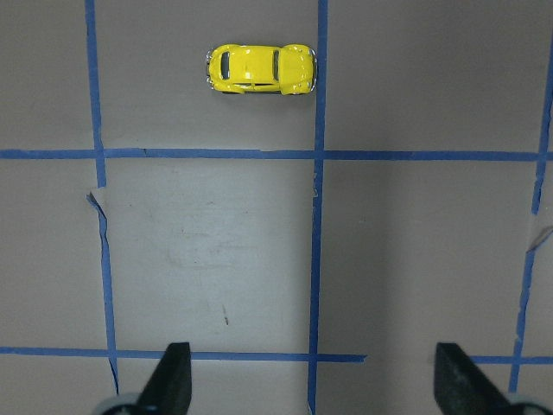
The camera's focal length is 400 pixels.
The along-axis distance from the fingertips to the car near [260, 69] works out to 0.254 m.
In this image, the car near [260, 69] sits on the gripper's left.
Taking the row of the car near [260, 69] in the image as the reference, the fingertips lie below it.
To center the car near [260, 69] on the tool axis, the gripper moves 0.033 m left and 0.167 m up.
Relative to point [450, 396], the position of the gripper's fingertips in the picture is higher.
